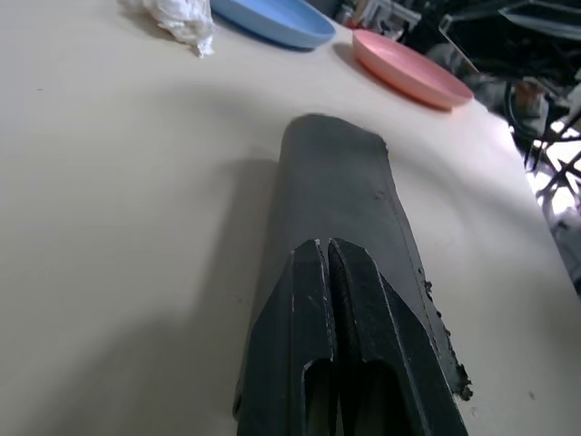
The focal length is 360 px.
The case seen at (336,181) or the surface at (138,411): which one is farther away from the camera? the case seen at (336,181)
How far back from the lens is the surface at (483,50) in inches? 5.3 in
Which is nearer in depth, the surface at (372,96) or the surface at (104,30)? the surface at (104,30)
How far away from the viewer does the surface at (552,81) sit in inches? 5.7 in
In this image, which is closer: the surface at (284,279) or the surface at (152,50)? the surface at (284,279)
